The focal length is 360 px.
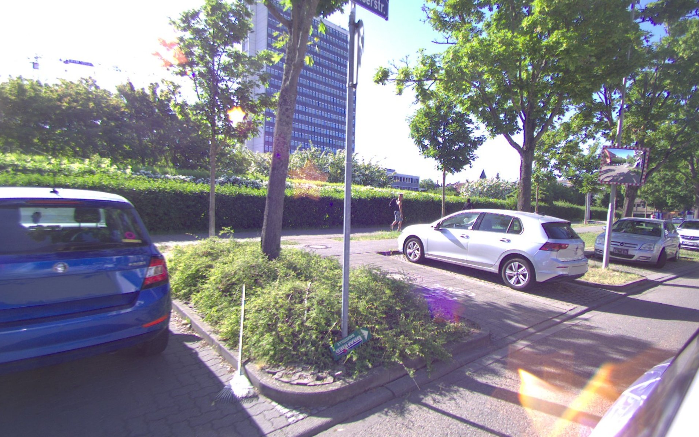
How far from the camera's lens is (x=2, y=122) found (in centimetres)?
1917

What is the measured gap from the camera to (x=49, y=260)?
96.6 inches

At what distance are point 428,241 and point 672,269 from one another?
8.29 metres

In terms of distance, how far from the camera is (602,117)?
17.0 meters

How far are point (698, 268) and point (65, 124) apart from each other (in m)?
28.9

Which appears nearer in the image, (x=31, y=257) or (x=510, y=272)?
(x=31, y=257)

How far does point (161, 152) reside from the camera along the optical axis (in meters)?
28.3

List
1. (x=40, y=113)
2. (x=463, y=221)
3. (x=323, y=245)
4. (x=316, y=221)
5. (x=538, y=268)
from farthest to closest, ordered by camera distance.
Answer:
(x=40, y=113), (x=316, y=221), (x=323, y=245), (x=463, y=221), (x=538, y=268)

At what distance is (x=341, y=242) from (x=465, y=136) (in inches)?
288

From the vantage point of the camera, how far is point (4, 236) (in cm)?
242

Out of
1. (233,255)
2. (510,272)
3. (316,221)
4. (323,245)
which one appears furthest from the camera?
(316,221)

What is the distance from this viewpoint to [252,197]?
13794 millimetres

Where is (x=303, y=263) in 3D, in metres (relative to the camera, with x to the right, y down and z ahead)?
(-0.69, 0.66, 5.55)

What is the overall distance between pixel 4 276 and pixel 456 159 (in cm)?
1498

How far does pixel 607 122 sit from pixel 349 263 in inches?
595

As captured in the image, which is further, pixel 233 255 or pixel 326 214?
pixel 326 214

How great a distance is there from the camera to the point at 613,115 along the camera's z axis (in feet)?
52.9

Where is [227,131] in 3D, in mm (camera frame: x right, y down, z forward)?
(-3007, -2079, 8931)

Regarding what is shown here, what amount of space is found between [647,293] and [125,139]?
27278 millimetres

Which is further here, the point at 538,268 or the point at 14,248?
the point at 538,268

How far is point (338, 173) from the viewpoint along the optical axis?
3705cm

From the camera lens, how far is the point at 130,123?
2238cm

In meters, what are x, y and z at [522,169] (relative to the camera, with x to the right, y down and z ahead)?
(5.17, -1.41, 10.94)
